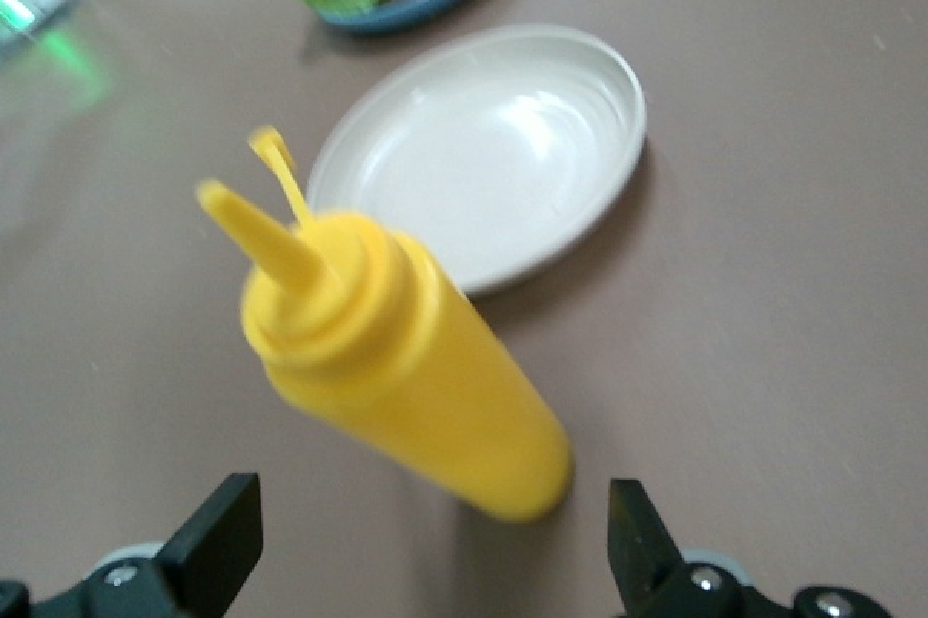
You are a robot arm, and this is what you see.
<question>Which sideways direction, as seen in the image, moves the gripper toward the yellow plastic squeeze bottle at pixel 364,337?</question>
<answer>Left</answer>
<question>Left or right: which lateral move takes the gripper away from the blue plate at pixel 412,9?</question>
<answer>Right</answer>
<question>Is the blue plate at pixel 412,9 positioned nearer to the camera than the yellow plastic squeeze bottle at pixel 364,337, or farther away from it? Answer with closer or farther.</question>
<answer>Farther</answer>
